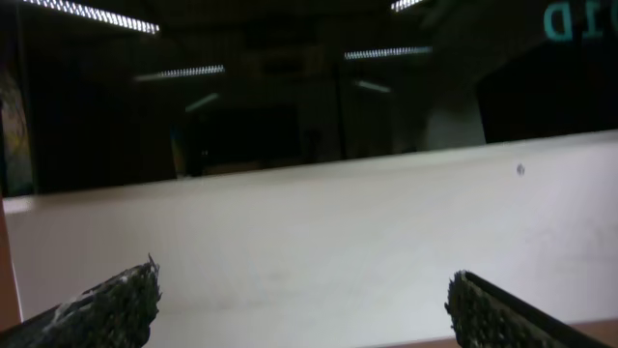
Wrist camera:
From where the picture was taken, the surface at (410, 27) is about 70.1 cm away.
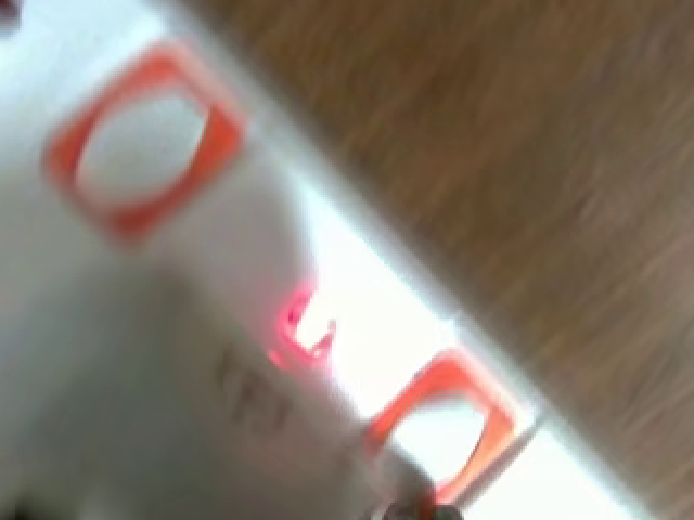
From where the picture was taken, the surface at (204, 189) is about 9.4 cm away.
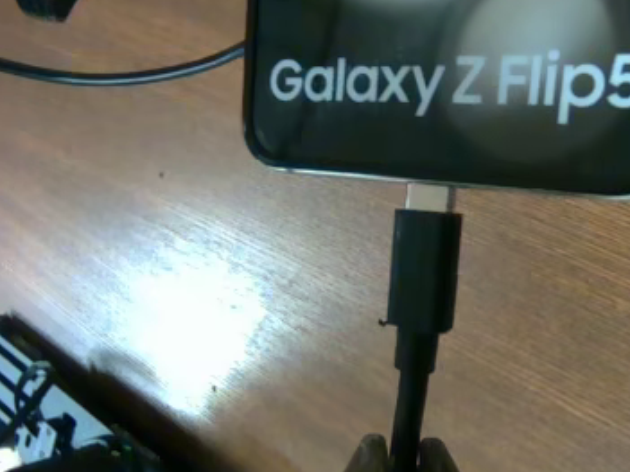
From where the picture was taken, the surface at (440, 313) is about 8.7 cm away.
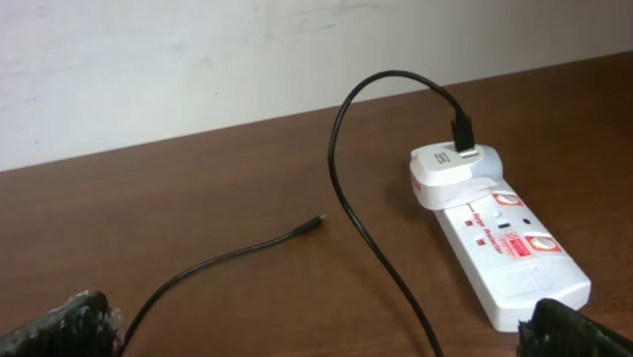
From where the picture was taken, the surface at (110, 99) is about 59.6 cm away.
